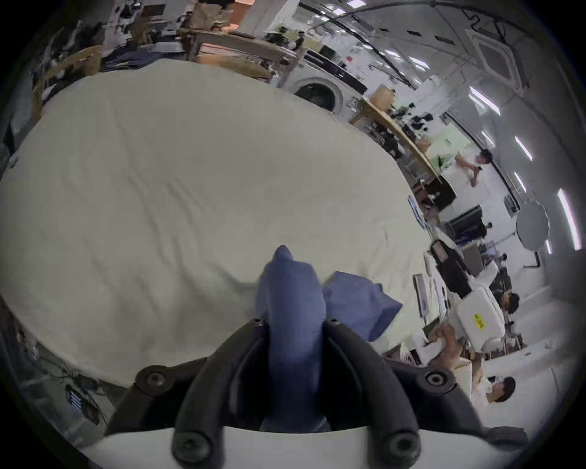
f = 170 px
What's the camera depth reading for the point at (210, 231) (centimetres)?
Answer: 24.4 centimetres
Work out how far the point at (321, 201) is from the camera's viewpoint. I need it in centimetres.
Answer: 40.6 centimetres
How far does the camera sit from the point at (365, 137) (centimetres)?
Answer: 97.3 centimetres
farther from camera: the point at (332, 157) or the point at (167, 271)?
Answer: The point at (332, 157)
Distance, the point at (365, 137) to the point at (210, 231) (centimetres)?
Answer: 114.3 centimetres
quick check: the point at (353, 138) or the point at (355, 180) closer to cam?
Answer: The point at (355, 180)
